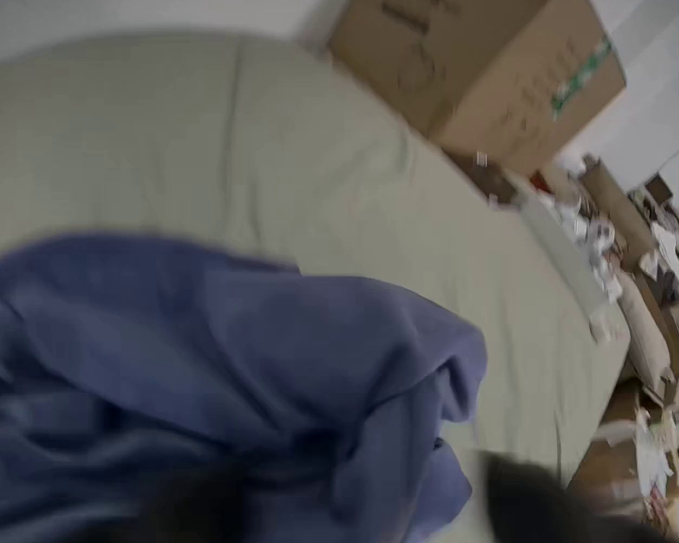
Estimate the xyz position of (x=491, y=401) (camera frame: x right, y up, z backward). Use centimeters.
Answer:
(14.0, -11.6, -24.0)

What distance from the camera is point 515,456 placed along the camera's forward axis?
21.2 centimetres

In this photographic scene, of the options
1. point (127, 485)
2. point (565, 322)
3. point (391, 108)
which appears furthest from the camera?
point (391, 108)

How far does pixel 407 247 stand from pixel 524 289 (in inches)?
7.95

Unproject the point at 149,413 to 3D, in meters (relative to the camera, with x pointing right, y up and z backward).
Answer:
(-0.103, -0.070, -0.132)

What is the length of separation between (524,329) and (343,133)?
380 mm

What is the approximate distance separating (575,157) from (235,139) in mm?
2217

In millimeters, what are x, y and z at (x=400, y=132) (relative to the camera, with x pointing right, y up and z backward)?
(112, 273, -557)

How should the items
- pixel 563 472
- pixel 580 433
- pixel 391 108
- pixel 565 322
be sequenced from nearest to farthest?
1. pixel 563 472
2. pixel 580 433
3. pixel 565 322
4. pixel 391 108

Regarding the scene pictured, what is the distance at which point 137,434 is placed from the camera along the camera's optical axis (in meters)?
0.124

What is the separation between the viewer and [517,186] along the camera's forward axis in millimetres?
704

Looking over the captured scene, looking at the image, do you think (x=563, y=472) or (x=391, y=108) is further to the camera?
(x=391, y=108)

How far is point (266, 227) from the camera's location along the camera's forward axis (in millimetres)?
267

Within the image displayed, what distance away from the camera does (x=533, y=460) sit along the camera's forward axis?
0.706 feet

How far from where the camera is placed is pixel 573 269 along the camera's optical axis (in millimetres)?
496

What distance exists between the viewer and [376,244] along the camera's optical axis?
12.18 inches

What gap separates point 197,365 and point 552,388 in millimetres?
366

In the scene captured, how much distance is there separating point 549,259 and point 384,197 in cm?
37.8

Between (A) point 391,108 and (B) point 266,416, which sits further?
(A) point 391,108

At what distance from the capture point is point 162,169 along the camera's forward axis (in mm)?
270

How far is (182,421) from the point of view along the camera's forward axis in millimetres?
134

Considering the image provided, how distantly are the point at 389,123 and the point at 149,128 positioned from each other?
42.7cm

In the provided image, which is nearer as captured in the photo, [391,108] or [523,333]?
[523,333]
